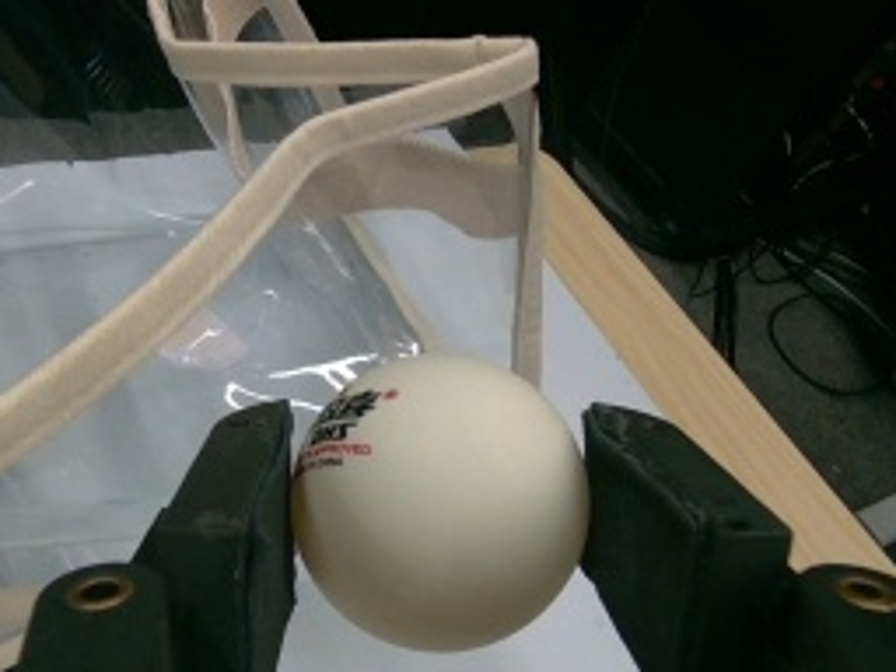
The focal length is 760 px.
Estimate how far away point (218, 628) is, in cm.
7.2
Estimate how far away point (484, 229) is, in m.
0.236
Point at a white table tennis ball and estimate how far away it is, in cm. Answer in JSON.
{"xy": [442, 488], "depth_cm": 8.4}
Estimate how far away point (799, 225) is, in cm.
166.4
